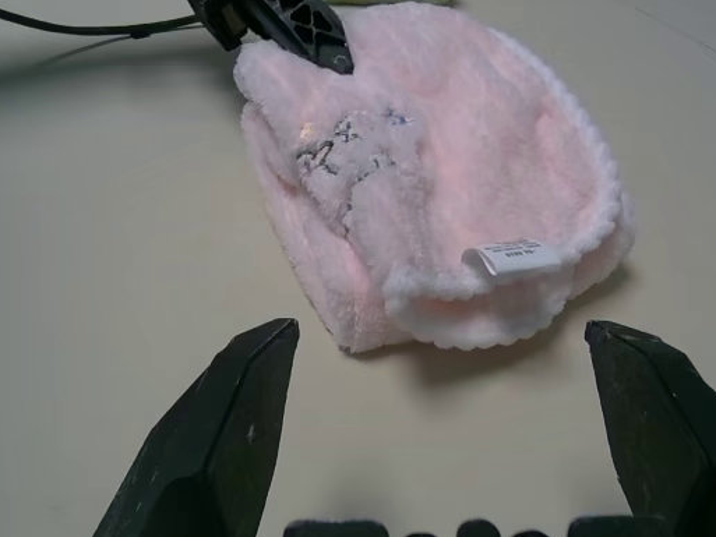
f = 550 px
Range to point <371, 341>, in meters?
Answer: About 0.208 m.
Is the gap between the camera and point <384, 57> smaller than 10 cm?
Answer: No.
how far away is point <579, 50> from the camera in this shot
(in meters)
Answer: About 0.440 m.
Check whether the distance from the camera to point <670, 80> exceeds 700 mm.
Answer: No.
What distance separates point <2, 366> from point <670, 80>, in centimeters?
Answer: About 45.9 cm.
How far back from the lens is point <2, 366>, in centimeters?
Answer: About 19.3 cm.
